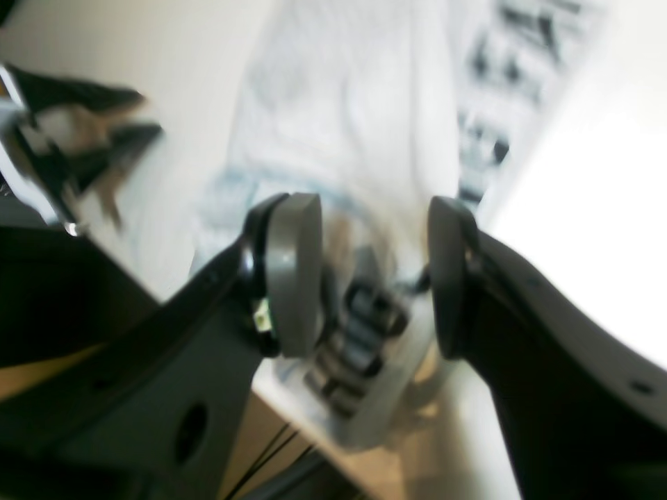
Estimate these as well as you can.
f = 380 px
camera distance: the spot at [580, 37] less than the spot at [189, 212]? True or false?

True.

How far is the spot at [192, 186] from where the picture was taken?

35.9 centimetres.

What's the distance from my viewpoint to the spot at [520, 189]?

19.0 centimetres.

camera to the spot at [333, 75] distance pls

27.0 centimetres.

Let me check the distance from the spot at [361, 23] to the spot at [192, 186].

20.1 centimetres.

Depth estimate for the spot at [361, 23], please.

26.0 centimetres.

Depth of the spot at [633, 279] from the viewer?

15.9 centimetres.

